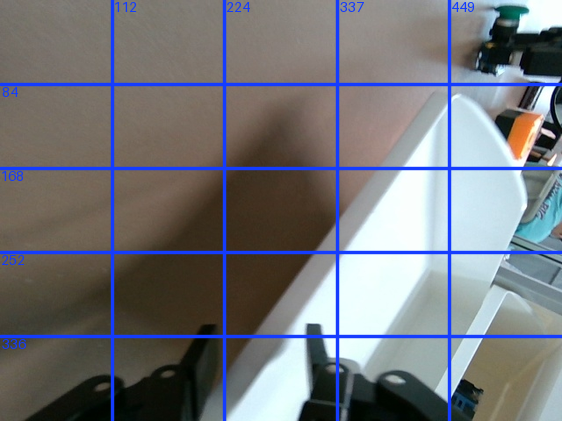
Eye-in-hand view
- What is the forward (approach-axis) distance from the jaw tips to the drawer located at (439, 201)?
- 11.2 centimeters.
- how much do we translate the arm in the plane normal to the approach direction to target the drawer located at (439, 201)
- 13.4 centimeters to the right, 6.2 centimeters up.
